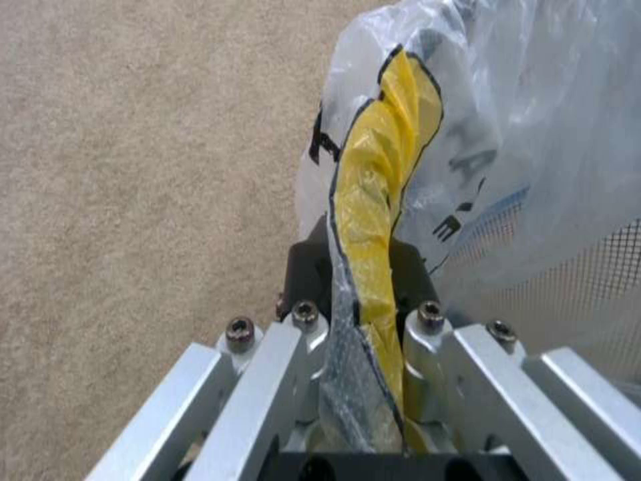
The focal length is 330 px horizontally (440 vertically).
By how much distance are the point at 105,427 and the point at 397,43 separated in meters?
0.328

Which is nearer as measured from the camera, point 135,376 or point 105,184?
point 135,376

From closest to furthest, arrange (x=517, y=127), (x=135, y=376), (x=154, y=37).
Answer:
(x=517, y=127) < (x=135, y=376) < (x=154, y=37)

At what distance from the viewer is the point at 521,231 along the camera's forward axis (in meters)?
0.182

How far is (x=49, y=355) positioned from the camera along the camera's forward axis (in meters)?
0.302

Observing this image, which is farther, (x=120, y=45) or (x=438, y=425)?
(x=120, y=45)

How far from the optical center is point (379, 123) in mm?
100

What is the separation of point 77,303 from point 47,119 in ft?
0.672

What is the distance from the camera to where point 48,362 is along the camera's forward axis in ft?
0.984

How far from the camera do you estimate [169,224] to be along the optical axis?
1.175ft

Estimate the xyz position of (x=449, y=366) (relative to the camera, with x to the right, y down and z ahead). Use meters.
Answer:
(0.034, 0.025, 0.086)

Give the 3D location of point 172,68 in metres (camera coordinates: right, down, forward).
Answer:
(-0.204, -0.180, 0.441)

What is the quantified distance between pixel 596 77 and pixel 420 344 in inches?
5.31

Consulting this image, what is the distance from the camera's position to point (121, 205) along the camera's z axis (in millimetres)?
362

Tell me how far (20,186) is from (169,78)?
0.644 feet

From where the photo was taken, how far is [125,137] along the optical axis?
0.396 meters

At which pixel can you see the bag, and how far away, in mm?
[378,201], 100 mm

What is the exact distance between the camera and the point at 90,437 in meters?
0.280
